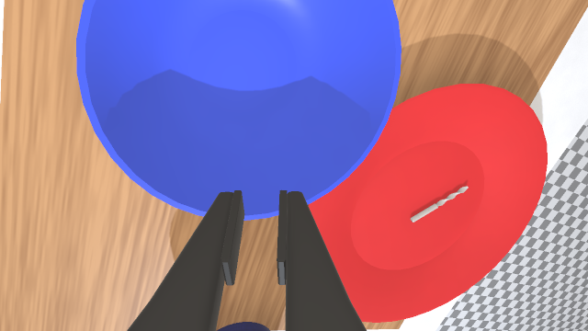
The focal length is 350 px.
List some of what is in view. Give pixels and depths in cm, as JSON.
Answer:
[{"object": "plate", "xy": [423, 175], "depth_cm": 26.0}, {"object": "bowl", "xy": [238, 94], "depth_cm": 19.4}]

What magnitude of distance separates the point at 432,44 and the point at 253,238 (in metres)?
0.174

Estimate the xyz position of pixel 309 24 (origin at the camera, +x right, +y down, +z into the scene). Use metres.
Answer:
(0.008, -0.075, 0.185)

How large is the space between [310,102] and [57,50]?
0.421ft

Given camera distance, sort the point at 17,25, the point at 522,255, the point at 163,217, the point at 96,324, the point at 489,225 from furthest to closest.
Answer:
the point at 522,255 > the point at 489,225 > the point at 96,324 > the point at 163,217 > the point at 17,25

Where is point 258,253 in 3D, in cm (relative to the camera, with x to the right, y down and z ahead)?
(-2.6, 6.3, 25.3)

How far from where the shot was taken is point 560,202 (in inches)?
59.16

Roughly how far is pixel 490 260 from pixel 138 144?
0.997 ft

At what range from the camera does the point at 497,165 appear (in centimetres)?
27.3

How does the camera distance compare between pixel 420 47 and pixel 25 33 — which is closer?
pixel 25 33

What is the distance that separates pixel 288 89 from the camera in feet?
0.659

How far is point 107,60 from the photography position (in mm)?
144

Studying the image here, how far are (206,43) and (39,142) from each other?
0.326ft

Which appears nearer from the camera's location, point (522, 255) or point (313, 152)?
point (313, 152)

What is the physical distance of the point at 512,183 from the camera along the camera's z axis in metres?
0.283

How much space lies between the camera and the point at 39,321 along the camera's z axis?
225mm

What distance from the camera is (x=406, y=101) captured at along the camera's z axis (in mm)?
210

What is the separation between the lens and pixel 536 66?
25.2cm
